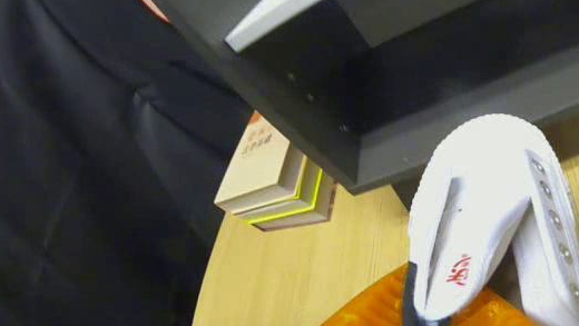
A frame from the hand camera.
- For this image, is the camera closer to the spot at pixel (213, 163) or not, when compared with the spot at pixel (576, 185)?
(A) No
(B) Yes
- A
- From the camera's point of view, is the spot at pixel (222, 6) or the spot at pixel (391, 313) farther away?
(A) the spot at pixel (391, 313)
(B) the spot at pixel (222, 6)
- B
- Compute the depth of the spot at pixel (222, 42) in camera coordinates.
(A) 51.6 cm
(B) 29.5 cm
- B
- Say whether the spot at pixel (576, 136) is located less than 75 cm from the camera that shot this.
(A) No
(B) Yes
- B
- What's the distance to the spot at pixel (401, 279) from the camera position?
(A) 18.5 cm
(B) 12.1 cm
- B
